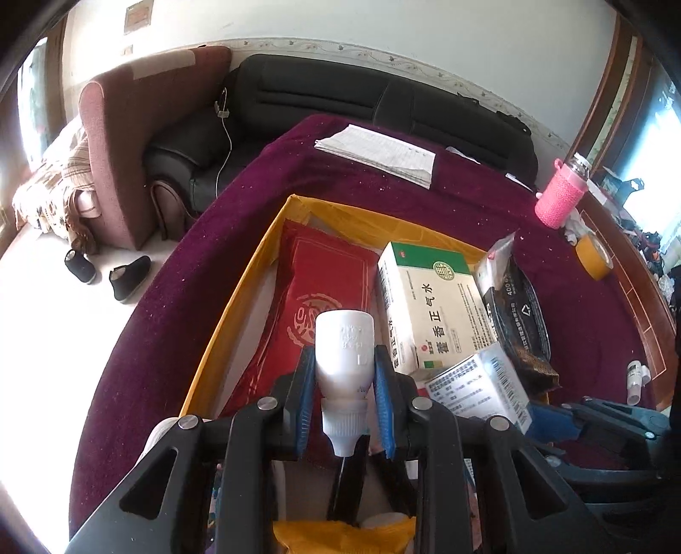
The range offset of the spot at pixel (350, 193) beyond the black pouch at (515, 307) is 0.142m.
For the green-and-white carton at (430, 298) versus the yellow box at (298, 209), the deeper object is the yellow box.
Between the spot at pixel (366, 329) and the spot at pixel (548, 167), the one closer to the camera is the spot at pixel (366, 329).
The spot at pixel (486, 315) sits 0.166m from the camera.
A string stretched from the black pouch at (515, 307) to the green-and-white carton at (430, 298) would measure 0.070m.
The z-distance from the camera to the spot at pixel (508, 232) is 0.348m.
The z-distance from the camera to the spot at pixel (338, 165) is 0.335m.
